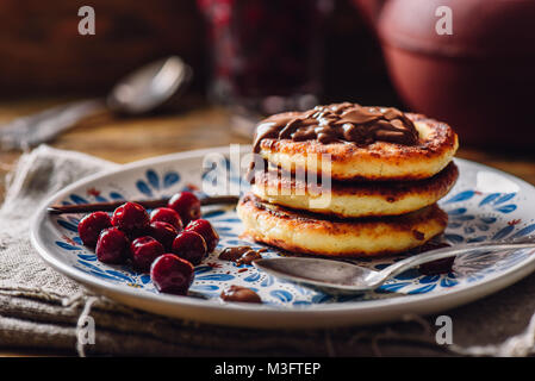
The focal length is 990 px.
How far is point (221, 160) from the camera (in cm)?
52.2
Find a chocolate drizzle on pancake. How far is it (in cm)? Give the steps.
Location: (340, 125)
Opposite edges: (257, 126), (414, 125)
Size in the image = sqrt((414 - 257)^2 + (126 - 125)^2) = 157 px
True size: about 6.6 cm
Depth = focal length * true size / size in the image = 990 * 6.6 / 157 = 41.6 cm
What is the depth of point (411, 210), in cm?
41.0
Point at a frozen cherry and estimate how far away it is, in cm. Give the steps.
Location: (172, 274)
Opposite edges: (153, 263), (190, 285)
Size in the image = sqrt((190 - 153)^2 + (285 - 263)^2) = 43 px
True size: about 1.6 cm
Depth = focal length * true size / size in the image = 990 * 1.6 / 43 = 36.8 cm
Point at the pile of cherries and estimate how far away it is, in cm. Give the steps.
Location: (154, 239)
Opposite edges: (79, 231), (215, 247)
Size in the image = sqrt((215 - 79)^2 + (247 - 231)^2) = 137 px
True size: about 5.7 cm
Depth = focal length * true size / size in the image = 990 * 5.7 / 137 = 41.2 cm
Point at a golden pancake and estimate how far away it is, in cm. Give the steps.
Location: (337, 231)
Opposite edges: (244, 226), (442, 231)
Size in the image = sqrt((442 - 244)^2 + (231 - 226)^2) = 198 px
True size: about 8.2 cm
Depth = focal length * true size / size in the image = 990 * 8.2 / 198 = 41.0 cm
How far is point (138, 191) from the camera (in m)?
0.49
